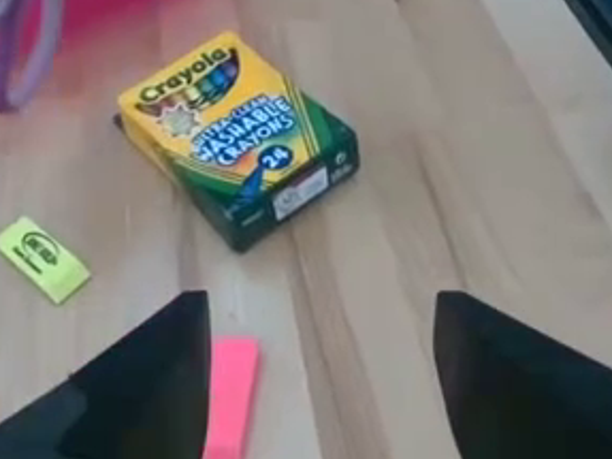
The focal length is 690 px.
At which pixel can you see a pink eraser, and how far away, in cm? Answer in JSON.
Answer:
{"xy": [231, 400], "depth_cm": 26.2}

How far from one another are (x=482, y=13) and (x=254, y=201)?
19.3 centimetres

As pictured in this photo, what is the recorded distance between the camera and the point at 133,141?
1.152ft

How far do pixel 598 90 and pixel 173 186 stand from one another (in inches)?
8.51

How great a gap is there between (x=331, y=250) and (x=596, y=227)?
113 mm

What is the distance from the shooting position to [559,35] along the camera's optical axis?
376mm

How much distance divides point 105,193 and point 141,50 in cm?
10.8

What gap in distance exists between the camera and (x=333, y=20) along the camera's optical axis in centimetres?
39.9

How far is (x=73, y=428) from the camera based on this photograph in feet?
0.21

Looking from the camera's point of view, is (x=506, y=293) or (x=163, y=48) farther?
(x=163, y=48)

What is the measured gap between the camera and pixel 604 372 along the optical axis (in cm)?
7.9

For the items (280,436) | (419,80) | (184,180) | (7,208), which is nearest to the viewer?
(280,436)

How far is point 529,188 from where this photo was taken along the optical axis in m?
0.32

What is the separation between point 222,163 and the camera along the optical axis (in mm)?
306

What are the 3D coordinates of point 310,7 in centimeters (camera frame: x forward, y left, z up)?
(40.8, -0.2, 13.2)

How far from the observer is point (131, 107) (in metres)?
0.33

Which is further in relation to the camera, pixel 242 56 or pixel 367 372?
pixel 242 56

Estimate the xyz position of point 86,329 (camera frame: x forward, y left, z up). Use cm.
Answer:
(29.0, 9.4, -4.3)
